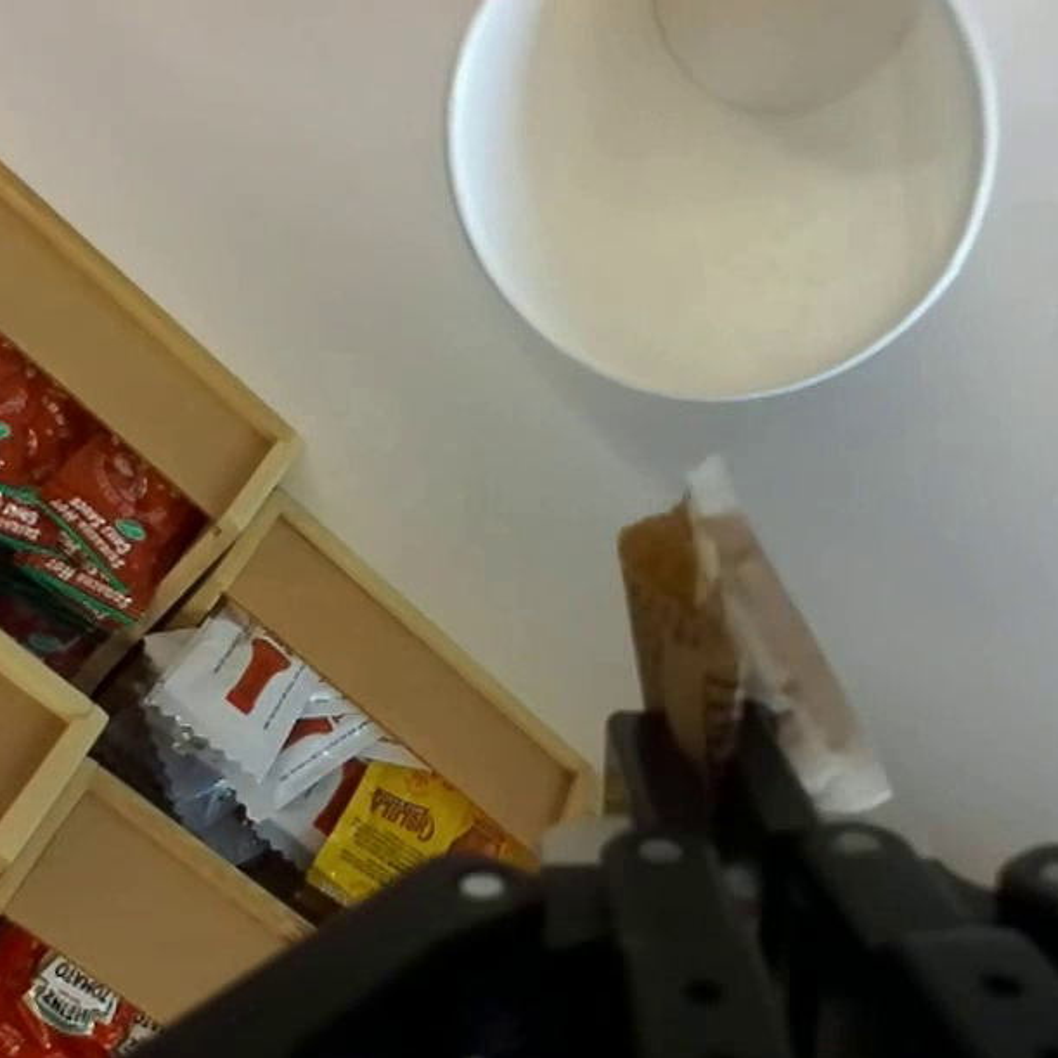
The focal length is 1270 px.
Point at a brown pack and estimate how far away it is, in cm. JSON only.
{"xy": [684, 641], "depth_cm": 15.8}
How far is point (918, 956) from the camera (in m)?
0.10
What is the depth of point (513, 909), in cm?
11.6
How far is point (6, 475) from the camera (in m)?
0.37
